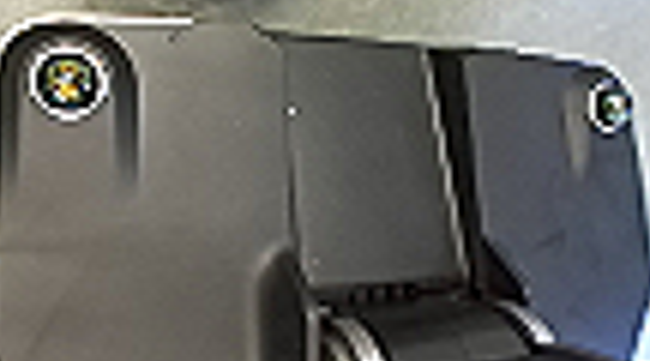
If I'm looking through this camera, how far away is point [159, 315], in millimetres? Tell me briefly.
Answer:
The distance from the camera to point [159, 315] is 422 millimetres.
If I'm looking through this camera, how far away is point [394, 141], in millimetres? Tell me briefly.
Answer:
The distance from the camera to point [394, 141] is 561 millimetres.
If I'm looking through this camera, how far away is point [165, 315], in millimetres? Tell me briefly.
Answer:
The distance from the camera to point [165, 315] is 423 millimetres.
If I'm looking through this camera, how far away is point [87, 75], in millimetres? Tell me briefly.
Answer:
The distance from the camera to point [87, 75] is 401 millimetres.
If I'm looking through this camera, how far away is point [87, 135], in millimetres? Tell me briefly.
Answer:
The distance from the camera to point [87, 135] is 408 millimetres.
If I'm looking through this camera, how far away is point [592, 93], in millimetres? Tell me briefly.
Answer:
The distance from the camera to point [592, 93] is 609 millimetres.
